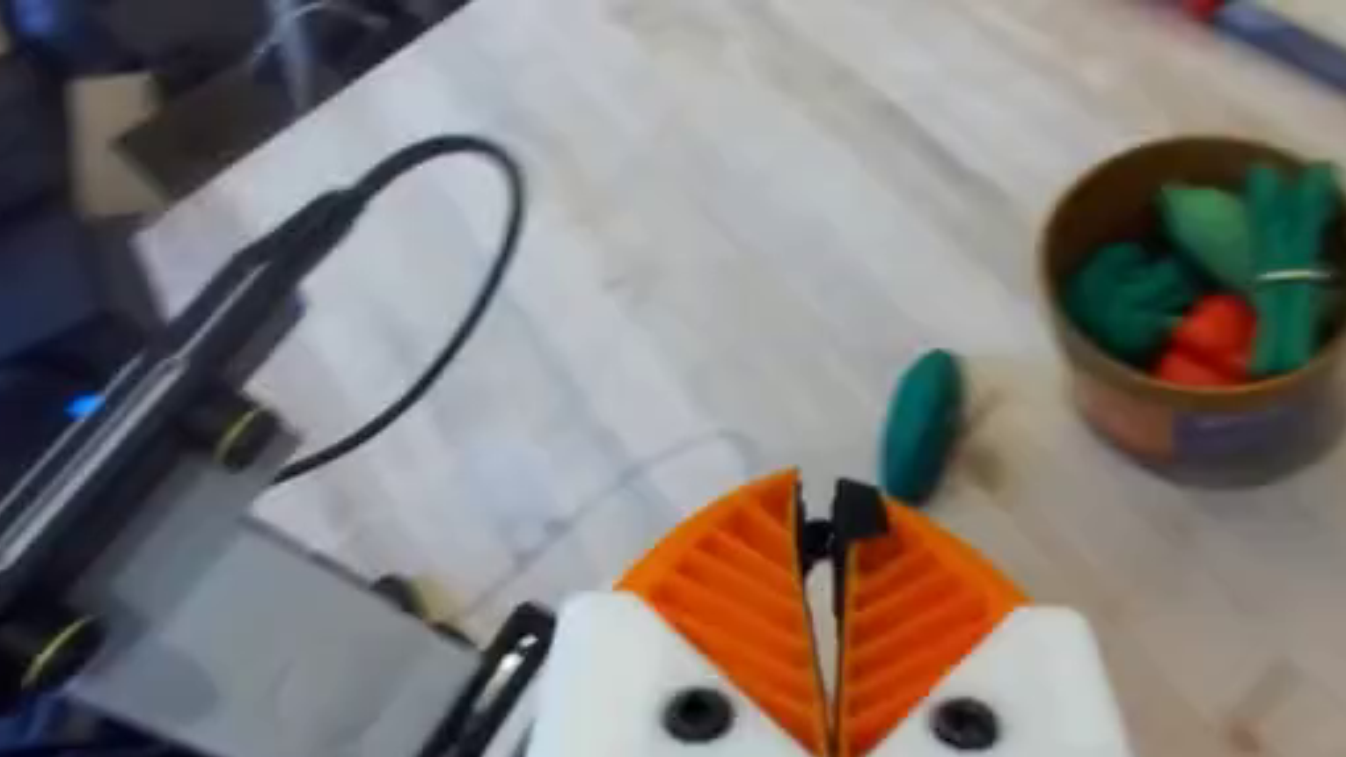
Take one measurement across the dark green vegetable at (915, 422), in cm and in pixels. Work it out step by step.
Real size ≈ 3.9 cm
Endpoints: (887, 411), (955, 438)
Apparent size = √((955 − 887)² + (438 − 411)²) = 73 px
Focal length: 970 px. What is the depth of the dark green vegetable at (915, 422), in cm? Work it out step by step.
Distance = focal length × real size / apparent size = 970 × 3.9 / 73 = 51.8 cm
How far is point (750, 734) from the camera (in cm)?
15.5
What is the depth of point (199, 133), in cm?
113.7
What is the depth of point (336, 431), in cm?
62.5
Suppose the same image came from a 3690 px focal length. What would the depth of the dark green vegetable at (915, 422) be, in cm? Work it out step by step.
Distance = focal length × real size / apparent size = 3690 × 3.9 / 73 = 197.1 cm
